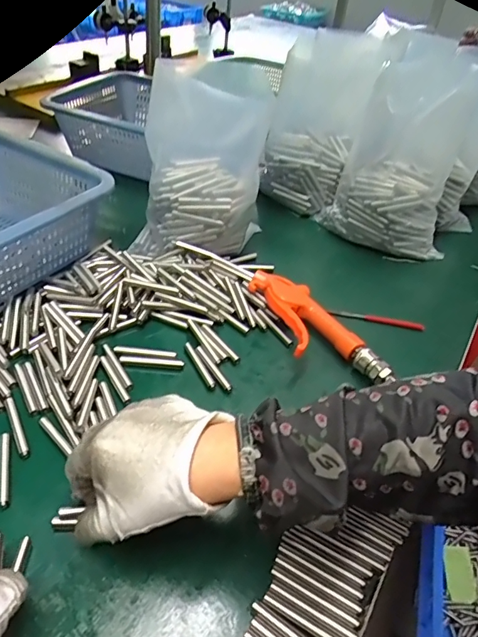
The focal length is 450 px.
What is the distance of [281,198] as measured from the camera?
2.211ft

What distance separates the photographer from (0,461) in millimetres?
336

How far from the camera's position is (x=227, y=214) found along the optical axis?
50.7 centimetres

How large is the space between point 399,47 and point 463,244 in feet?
1.021

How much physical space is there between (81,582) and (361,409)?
205 millimetres

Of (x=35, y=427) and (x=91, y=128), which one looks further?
(x=91, y=128)

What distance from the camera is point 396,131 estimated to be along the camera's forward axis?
0.658 metres

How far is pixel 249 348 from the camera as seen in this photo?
45.6 centimetres

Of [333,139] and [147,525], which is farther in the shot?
[333,139]

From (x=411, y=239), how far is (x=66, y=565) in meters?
0.521

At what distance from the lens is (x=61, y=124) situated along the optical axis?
0.698 metres

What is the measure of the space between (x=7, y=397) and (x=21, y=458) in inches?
2.41

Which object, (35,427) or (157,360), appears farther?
(157,360)

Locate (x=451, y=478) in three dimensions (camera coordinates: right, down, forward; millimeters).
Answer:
(112, 84, 238)

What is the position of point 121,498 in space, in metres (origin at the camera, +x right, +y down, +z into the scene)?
(-0.067, 0.103, 0.259)

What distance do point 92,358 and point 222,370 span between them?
11.9cm

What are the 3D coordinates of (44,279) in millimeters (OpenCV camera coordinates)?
(-210, -42, 491)

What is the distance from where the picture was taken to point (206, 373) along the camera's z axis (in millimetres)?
418

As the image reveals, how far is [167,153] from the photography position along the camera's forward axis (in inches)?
21.40

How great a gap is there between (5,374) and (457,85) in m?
0.573

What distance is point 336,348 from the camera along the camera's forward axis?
0.450m

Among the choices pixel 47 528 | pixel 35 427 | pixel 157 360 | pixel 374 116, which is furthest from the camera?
pixel 374 116

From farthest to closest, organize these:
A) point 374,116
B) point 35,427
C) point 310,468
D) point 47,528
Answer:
1. point 374,116
2. point 35,427
3. point 47,528
4. point 310,468
